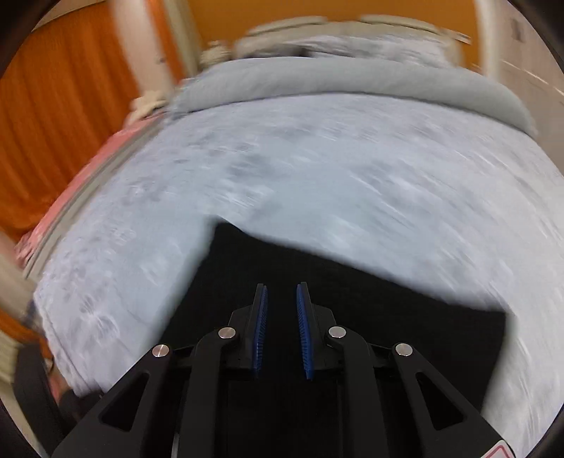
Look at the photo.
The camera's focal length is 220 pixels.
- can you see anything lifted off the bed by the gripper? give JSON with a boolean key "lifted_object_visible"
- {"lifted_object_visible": false}
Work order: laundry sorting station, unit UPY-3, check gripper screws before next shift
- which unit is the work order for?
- UPY-3
- Distance of the surface at [194, 152] from camera < 1 m? (yes/no)
- Yes.
- Could you work out the distance between the pants at [405, 317] and the rolled grey duvet at [353, 81], in metres?
- Approx. 0.828 m.
- Which of the pants at [405, 317] and the surface at [194, 103] is at the front, depth-wise?
- The pants at [405, 317].
- What distance separates the rolled grey duvet at [353, 81] from the camera, in metres?
- Approx. 0.643 m.
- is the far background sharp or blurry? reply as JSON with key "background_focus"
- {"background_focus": "blurry"}
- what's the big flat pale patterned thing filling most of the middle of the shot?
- a bed
